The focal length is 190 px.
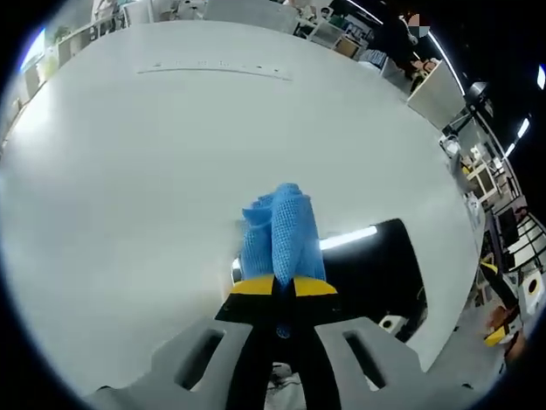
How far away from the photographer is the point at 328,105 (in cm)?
30.3

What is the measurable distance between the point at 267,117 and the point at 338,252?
0.18 m

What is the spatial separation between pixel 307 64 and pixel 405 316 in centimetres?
59.1

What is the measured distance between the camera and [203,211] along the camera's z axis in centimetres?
14.2

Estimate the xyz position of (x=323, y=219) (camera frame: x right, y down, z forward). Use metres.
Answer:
(0.049, 0.014, 0.175)

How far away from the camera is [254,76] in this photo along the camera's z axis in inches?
10.81

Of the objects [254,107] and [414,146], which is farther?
[414,146]

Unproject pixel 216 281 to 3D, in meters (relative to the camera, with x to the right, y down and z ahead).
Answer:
(-0.041, 0.055, 0.121)

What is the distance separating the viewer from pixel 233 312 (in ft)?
0.24

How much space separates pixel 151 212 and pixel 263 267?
98 millimetres

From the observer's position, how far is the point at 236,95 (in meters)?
0.23

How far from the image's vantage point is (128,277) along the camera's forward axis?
98 mm

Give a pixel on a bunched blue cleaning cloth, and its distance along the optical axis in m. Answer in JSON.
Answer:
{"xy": [278, 240], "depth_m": 0.122}

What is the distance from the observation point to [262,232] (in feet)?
0.44

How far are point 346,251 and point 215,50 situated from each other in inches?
18.52

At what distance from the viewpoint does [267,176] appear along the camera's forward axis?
17.7cm

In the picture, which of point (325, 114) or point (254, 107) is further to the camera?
point (325, 114)

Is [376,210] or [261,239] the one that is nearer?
[261,239]
